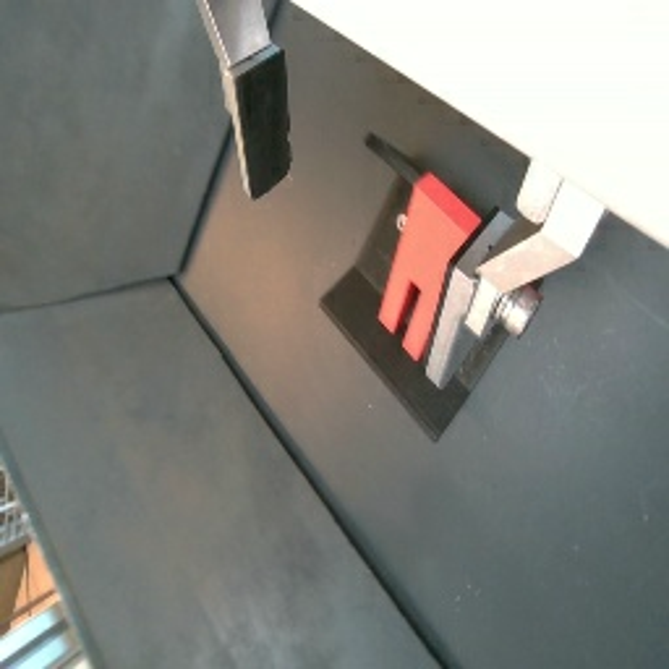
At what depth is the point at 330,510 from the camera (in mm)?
381

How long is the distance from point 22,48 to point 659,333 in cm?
51.4

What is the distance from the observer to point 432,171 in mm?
307

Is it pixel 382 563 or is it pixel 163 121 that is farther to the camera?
pixel 163 121

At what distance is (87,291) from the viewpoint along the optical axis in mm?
452

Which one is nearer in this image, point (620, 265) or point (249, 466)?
point (620, 265)

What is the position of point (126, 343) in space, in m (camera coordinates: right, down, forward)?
(-0.213, 0.007, 0.432)

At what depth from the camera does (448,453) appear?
319 millimetres

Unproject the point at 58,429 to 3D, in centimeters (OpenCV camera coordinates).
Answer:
(-26.4, 7.0, 39.8)

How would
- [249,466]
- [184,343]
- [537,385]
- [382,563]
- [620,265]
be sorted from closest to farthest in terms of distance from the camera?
[620,265] < [537,385] < [382,563] < [249,466] < [184,343]

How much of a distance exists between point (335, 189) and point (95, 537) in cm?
31.6

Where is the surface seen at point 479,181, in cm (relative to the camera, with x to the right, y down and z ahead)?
(11.0, -8.2, 29.1)

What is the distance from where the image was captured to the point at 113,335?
43.5 cm

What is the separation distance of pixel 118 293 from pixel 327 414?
263 millimetres

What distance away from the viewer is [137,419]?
0.401 metres

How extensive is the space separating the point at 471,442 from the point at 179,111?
343 millimetres

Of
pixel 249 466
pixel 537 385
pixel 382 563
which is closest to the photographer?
pixel 537 385

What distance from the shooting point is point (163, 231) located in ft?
1.416

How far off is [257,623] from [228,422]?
137 mm

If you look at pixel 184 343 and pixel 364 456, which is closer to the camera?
pixel 364 456

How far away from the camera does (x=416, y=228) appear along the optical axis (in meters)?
0.250

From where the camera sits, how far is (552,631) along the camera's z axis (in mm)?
291

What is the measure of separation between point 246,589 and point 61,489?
0.625 feet
